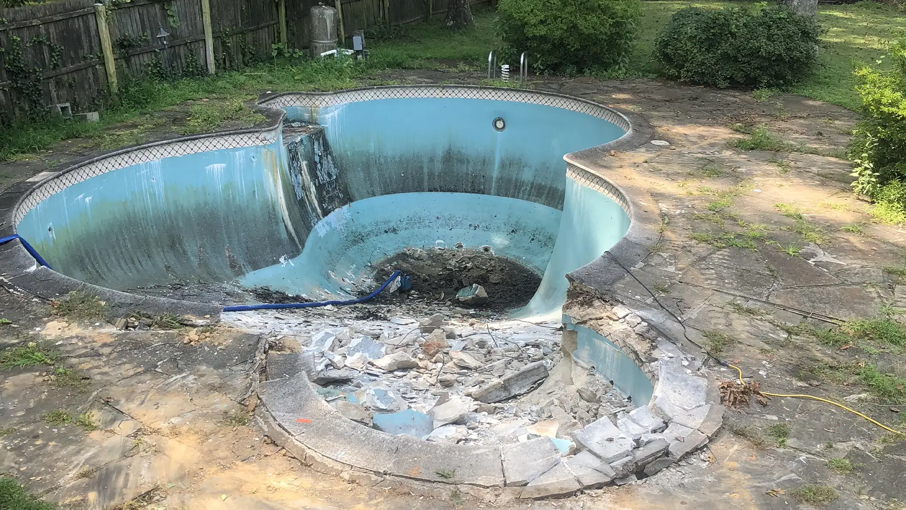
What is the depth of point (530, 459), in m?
3.99
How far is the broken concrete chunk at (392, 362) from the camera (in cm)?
569.9
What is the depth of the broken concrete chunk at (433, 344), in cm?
611.7
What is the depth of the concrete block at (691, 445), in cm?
414.1
